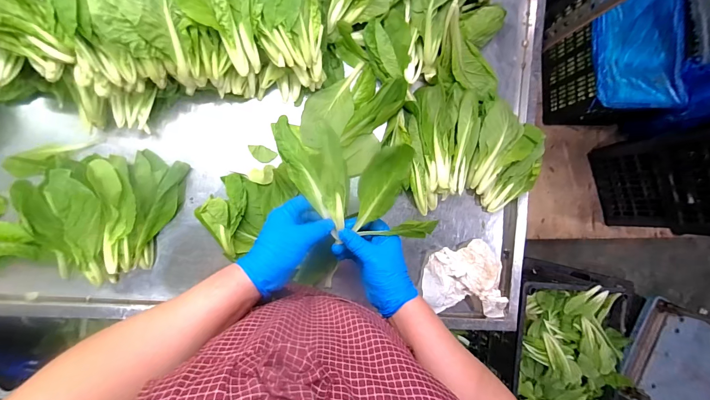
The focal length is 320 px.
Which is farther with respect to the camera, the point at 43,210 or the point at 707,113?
the point at 707,113

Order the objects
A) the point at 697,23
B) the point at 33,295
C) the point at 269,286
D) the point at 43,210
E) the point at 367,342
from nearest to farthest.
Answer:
the point at 367,342 < the point at 269,286 < the point at 43,210 < the point at 33,295 < the point at 697,23

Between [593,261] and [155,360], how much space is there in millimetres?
1621

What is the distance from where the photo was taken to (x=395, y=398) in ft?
0.81

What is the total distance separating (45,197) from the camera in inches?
16.59

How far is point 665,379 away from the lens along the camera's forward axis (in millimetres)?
1215

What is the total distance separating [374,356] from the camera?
0.29 meters

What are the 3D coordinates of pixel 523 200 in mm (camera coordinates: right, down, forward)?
(297, 0, 563)

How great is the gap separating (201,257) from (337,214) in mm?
248

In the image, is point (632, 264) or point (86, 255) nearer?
point (86, 255)

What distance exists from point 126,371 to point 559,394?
37.37 inches

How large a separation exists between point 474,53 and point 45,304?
0.78 metres

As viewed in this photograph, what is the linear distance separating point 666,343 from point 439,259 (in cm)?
132.6

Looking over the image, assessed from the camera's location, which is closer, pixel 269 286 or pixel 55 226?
pixel 269 286

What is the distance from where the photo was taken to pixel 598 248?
134.6cm

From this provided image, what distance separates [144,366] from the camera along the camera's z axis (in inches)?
11.32

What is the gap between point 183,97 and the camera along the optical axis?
1.652 feet

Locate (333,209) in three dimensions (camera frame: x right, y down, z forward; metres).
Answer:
(-0.028, 0.013, 0.423)

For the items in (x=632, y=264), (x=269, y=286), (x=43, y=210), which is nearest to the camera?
(x=269, y=286)

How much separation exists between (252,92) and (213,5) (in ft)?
0.42

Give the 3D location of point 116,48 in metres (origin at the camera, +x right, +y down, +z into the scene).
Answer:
(-0.292, -0.185, 0.388)

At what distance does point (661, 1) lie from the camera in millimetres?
963

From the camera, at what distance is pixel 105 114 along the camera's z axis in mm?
476
